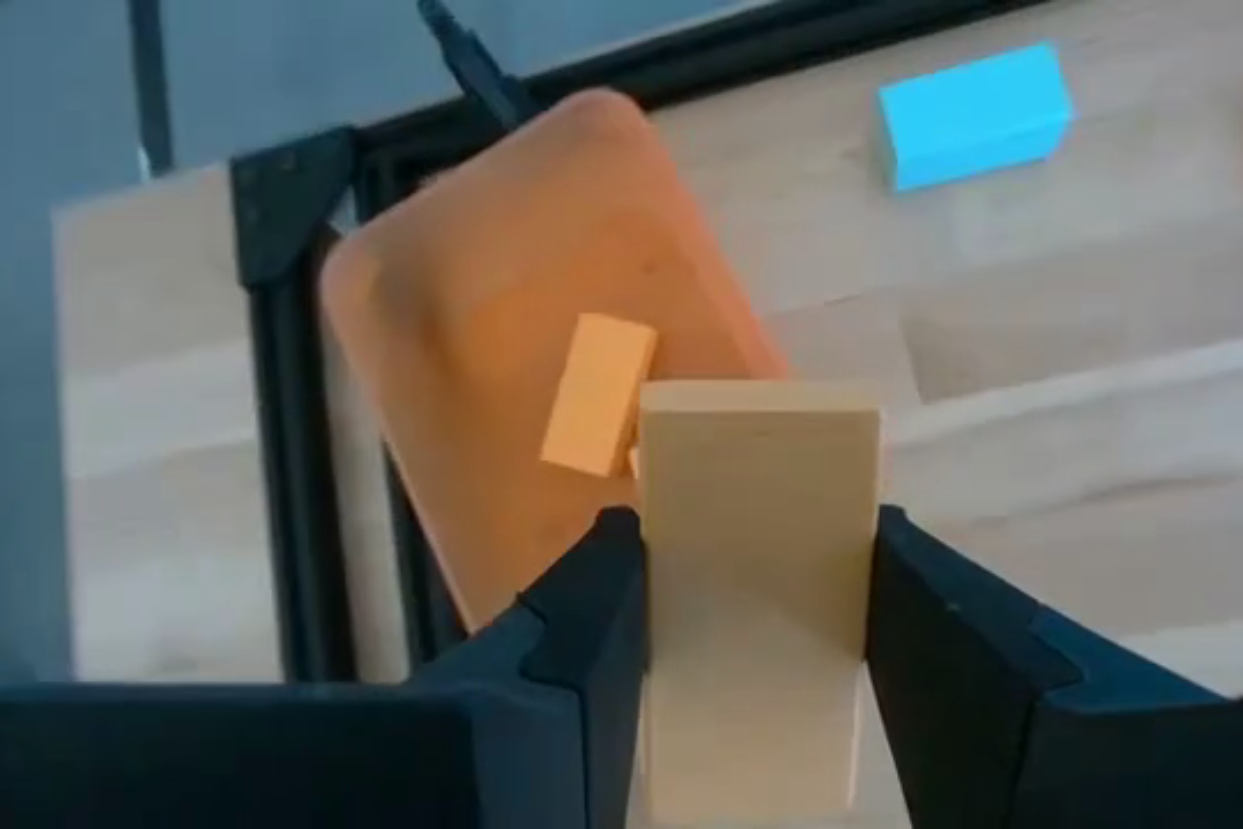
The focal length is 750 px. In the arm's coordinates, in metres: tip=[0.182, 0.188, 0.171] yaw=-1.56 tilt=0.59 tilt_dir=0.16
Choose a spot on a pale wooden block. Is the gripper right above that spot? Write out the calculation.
Pale wooden block: at (758, 586)
Going straight down, the gripper lands at: (752, 553)
Error right in the picture ~ 0.001 m
Error up in the picture ~ -0.005 m
Picture right, in the arm's axes = (cos(yaw), sin(yaw)) = (cos(-1.56), sin(-1.56)) = (0.011, -1.000)
Picture up, in the arm's axes = (-sin(yaw), cos(yaw)) = (1.000, 0.011)
Move = error right * picture right + error up * picture up = 0.001 * (0.011, -1.000) + (-0.005) * (1.000, 0.011) = (-0.005, -0.001) m
Goal = tip + move = (0.182, 0.188) + (-0.005, -0.001) = (0.177, 0.187) m
Length of the move = sqrt((-0.005)**2 + (-0.001)**2) = 0.005 m
Lined up (within 0.02 m)? 0.005 < 0.02, so yes
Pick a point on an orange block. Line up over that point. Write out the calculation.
Orange block: at (597, 392)
Going straight down, the gripper lands at: (752, 553)
Error right in the picture ~ -0.060 m
Error up in the picture ~ 0.073 m
Picture right, in the arm's axes = (cos(yaw), sin(yaw)) = (cos(-1.56), sin(-1.56)) = (0.011, -1.000)
Picture up, in the arm's axes = (-sin(yaw), cos(yaw)) = (1.000, 0.011)
Move = error right * picture right + error up * picture up = -0.060 * (0.011, -1.000) + 0.073 * (1.000, 0.011) = (0.072, 0.061) m
Goal = tip + move = (0.182, 0.188) + (0.072, 0.061) = (0.254, 0.249) m
Length of the move = sqrt(0.072**2 + 0.061**2) = 0.094 m
Already lined up (within 0.02 m)? 0.094 >= 0.02, so no
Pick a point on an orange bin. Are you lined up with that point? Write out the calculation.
Orange bin: at (519, 302)
Going straight down, the gripper lands at: (752, 553)
Error right in the picture ~ -0.098 m
Error up in the picture ~ 0.117 m
Picture right, in the arm's axes = (cos(yaw), sin(yaw)) = (cos(-1.56), sin(-1.56)) = (0.011, -1.000)
Picture up, in the arm's axes = (-sin(yaw), cos(yaw)) = (1.000, 0.011)
Move = error right * picture right + error up * picture up = -0.098 * (0.011, -1.000) + 0.117 * (1.000, 0.011) = (0.116, 0.099) m
Goal = tip + move = (0.182, 0.188) + (0.116, 0.099) = (0.298, 0.287) m
Length of the move = sqrt(0.116**2 + 0.099**2) = 0.153 m
Lined up (within 0.02 m)? 0.153 >= 0.02, so no
